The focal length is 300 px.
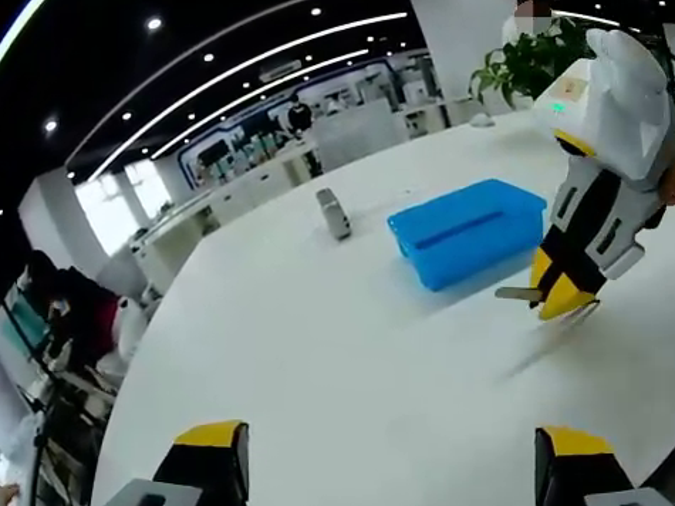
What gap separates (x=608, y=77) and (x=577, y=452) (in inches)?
6.18

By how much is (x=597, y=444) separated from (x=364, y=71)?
557.1 centimetres

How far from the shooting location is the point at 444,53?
260.9cm

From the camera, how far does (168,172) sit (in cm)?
513.3

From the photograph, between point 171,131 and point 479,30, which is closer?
point 479,30

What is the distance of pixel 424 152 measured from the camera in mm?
828

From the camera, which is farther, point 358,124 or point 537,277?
point 358,124

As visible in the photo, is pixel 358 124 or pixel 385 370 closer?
pixel 385 370

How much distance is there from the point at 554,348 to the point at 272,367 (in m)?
0.282

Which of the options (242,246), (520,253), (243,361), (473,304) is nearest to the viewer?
(473,304)

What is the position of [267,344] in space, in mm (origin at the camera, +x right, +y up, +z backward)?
(-89, -110, -352)

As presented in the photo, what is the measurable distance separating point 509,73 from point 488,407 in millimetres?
730

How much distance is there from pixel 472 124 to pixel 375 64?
450.0cm

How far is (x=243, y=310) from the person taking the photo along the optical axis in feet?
1.501

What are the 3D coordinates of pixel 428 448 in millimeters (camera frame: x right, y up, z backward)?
(57, -134, -167)

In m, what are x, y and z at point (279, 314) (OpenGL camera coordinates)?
(-0.081, -0.082, -0.398)

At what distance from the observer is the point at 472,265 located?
29.0 centimetres

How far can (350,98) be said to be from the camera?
4752 millimetres

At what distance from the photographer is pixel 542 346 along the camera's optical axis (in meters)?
0.189

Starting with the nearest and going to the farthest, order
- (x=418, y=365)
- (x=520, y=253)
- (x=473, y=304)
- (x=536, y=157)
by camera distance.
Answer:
(x=418, y=365)
(x=473, y=304)
(x=520, y=253)
(x=536, y=157)

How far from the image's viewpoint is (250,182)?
2.478 metres

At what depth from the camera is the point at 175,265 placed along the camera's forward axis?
280.5 centimetres

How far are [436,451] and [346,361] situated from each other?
0.424 ft
